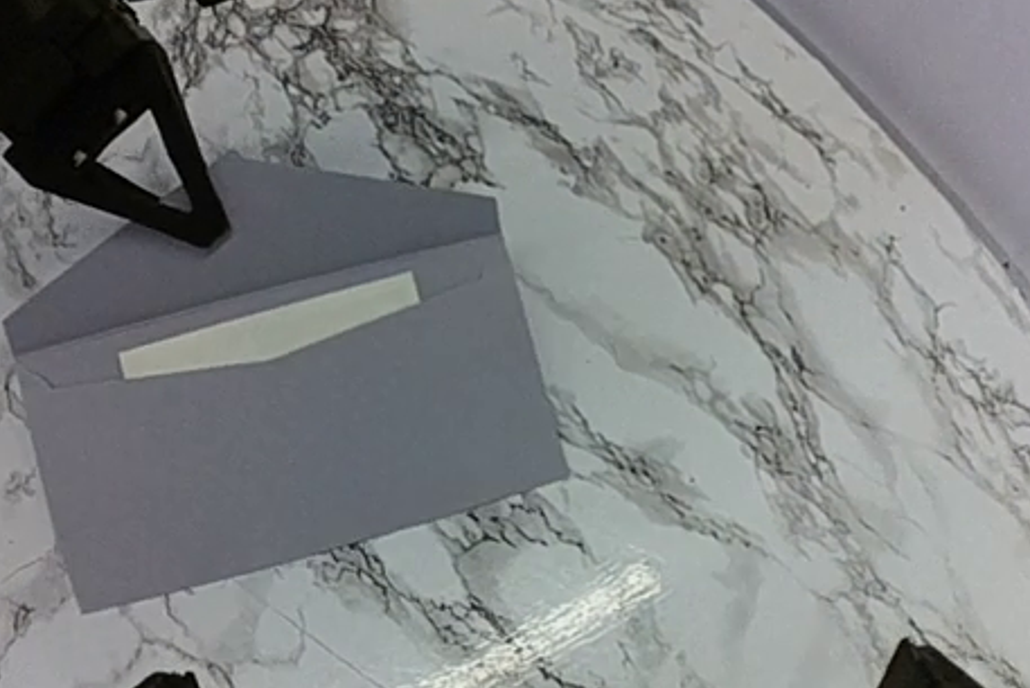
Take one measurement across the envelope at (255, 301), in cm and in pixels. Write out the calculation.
True size: about 16.3 cm
Opposite edges: (218, 164), (324, 549)
Size in the image = sqrt((324 - 218)^2 + (549 - 164)^2) = 399 px
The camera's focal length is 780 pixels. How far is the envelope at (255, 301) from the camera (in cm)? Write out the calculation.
Depth = focal length * true size / size in the image = 780 * 16.3 / 399 = 31.9 cm
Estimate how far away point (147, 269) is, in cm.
29.4
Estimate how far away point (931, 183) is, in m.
0.473
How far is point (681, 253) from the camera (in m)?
0.407
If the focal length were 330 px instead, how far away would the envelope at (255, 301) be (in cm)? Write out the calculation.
Depth = focal length * true size / size in the image = 330 * 16.3 / 399 = 13.5 cm
